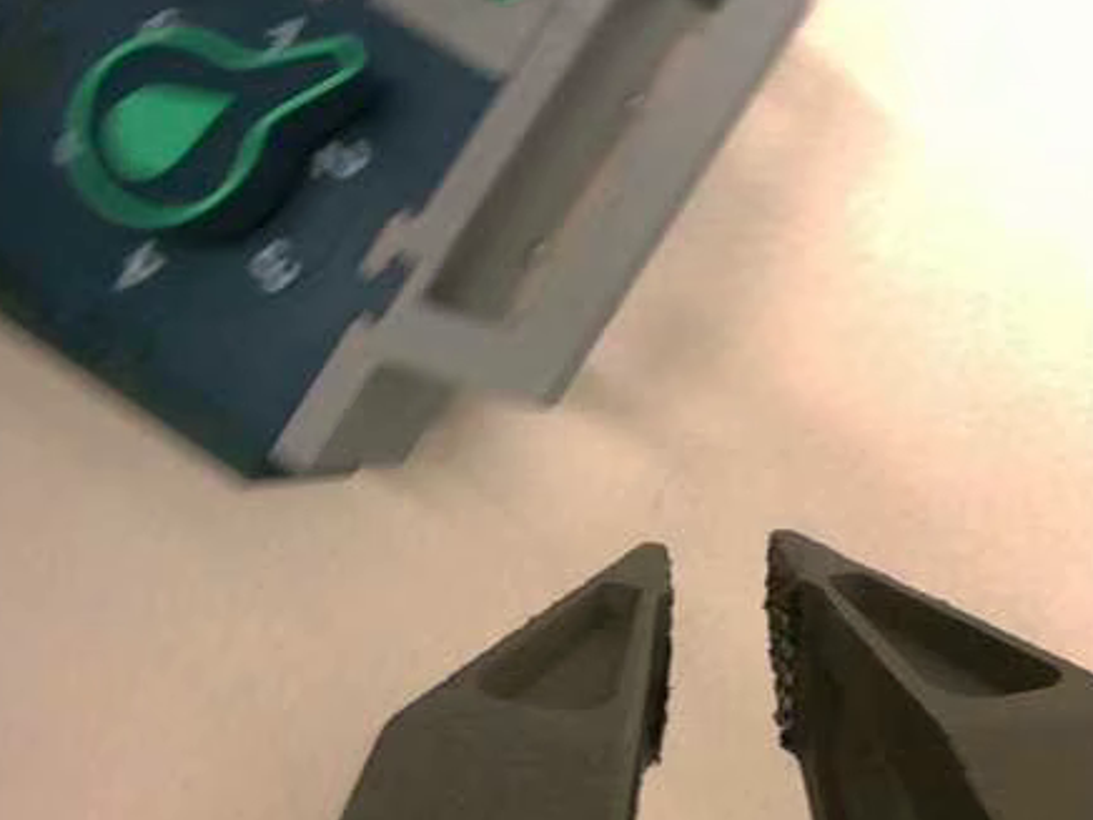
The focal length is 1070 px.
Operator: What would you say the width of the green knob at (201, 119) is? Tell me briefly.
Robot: About 5.3 cm, judging by the image.
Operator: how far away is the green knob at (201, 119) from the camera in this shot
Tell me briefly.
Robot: Looks like 22.3 cm.
